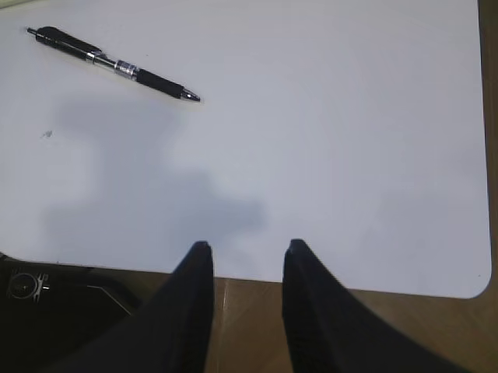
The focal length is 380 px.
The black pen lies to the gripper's left.
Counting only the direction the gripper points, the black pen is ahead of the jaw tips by 22.9cm.
